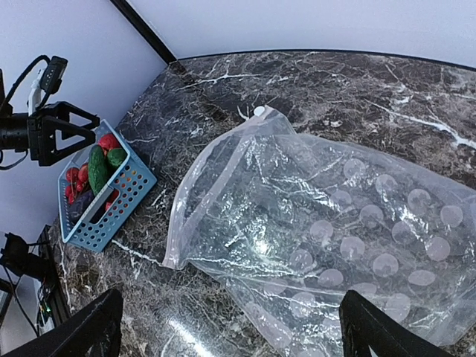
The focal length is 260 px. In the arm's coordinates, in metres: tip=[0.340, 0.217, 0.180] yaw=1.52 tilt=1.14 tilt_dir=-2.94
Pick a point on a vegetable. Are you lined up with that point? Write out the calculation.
Vegetable: pixel (98, 175)
Where the gripper would land if lowered straight down: (315, 321)
Error right in the image: about -0.325 m
Error up in the image: about 0.241 m
Image right, in the arm's axes = (cos(yaw), sin(yaw)) = (cos(1.52), sin(1.52)) = (0.051, 0.999)
Image up, in the arm's axes = (-sin(yaw), cos(yaw)) = (-0.999, 0.051)
Move = error right * image right + error up * image up = -0.325 * (0.051, 0.999) + 0.241 * (-0.999, 0.051) = (-0.257, -0.312) m
Target = tip + move = (0.340, 0.217) + (-0.257, -0.312) = (0.083, -0.095) m
Length of the move = sqrt((-0.257)^2 + (-0.312)^2) = 0.404 m
Lined up (within 0.02 m)? 0.404 >= 0.02, so no
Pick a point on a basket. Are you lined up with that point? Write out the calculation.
Basket: pixel (132, 178)
Where the gripper would land if lowered straight down: (315, 321)
Error right in the image: about -0.264 m
Error up in the image: about 0.234 m
Image right, in the arm's axes = (cos(yaw), sin(yaw)) = (cos(1.52), sin(1.52)) = (0.051, 0.999)
Image up, in the arm's axes = (-sin(yaw), cos(yaw)) = (-0.999, 0.051)
Move = error right * image right + error up * image up = -0.264 * (0.051, 0.999) + 0.234 * (-0.999, 0.051) = (-0.247, -0.252) m
Target = tip + move = (0.340, 0.217) + (-0.247, -0.252) = (0.093, -0.035) m
Length of the move = sqrt((-0.247)^2 + (-0.252)^2) = 0.353 m
Lined up (within 0.02 m)? 0.353 >= 0.02, so no
